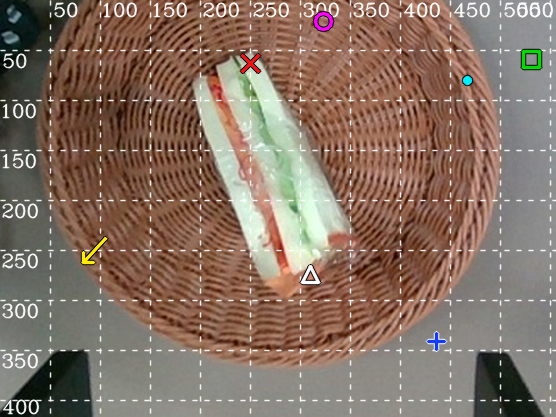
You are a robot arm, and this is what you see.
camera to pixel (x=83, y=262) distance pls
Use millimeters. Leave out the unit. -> 460
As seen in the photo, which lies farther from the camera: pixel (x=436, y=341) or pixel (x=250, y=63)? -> pixel (x=436, y=341)
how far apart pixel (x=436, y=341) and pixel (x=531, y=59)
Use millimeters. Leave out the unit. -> 223
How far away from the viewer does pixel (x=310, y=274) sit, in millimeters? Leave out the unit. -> 353
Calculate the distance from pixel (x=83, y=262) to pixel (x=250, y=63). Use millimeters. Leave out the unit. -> 178
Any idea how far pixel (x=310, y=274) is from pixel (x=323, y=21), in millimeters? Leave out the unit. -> 168
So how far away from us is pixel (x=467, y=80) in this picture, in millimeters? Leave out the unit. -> 373
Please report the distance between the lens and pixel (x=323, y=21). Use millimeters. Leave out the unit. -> 414
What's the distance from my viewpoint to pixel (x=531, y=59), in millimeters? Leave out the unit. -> 416
